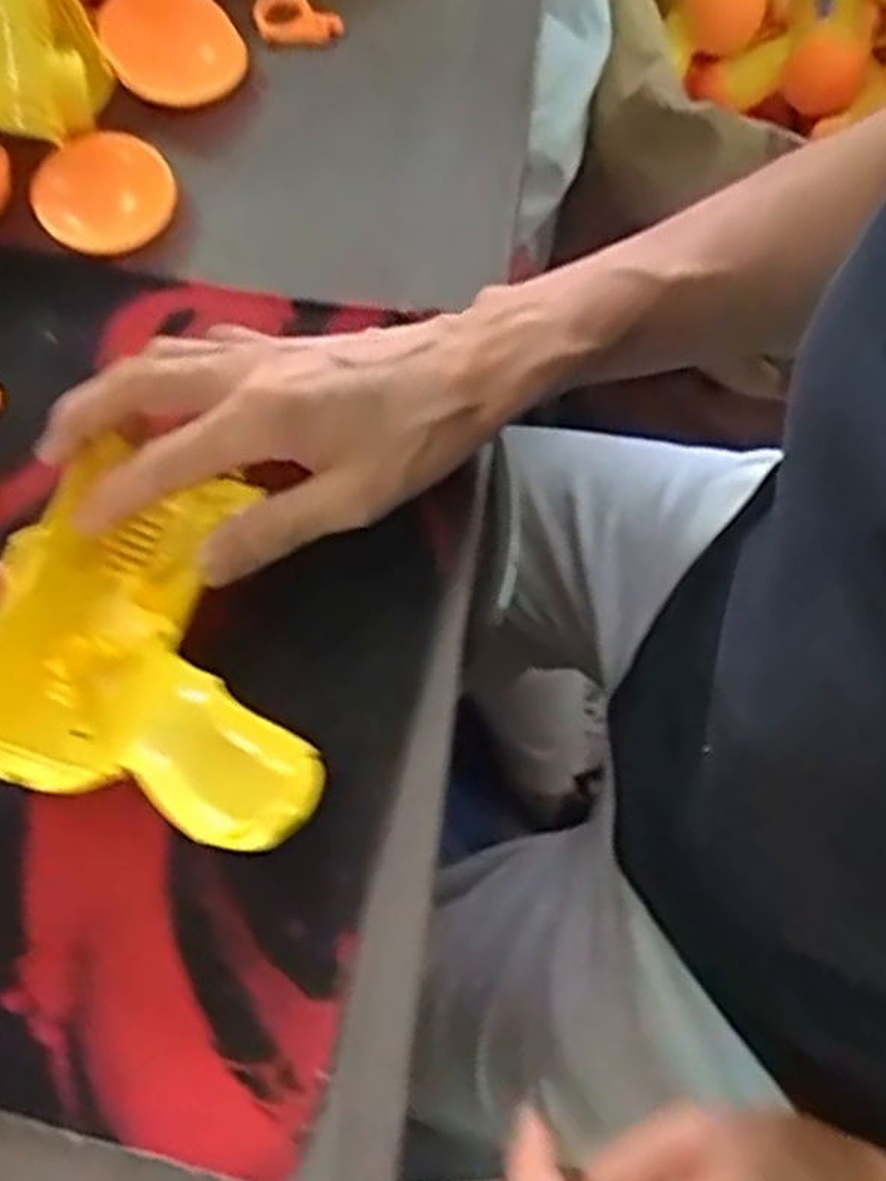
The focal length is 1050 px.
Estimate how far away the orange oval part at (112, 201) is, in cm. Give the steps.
Edge pixels: (29, 194), (178, 194)
True size: about 6.1 cm
Size in the image = 178 - 29 = 149 px
Depth = focal length * true size / size in the image = 1050 * 6.1 / 149 = 43.0 cm
